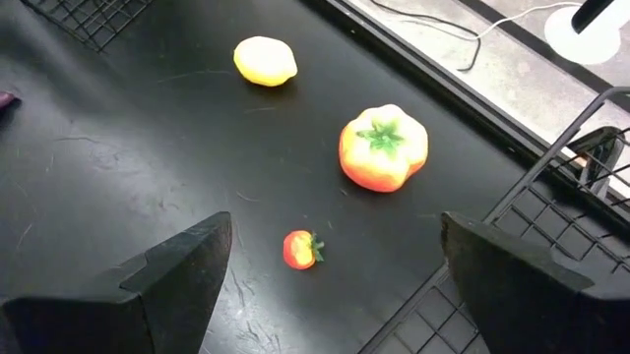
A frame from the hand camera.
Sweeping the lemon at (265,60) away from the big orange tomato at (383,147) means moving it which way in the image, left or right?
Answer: left
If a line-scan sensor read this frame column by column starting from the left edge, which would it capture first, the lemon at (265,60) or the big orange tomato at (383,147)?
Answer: the lemon
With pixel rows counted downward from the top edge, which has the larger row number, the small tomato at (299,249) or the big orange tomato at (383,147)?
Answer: the small tomato
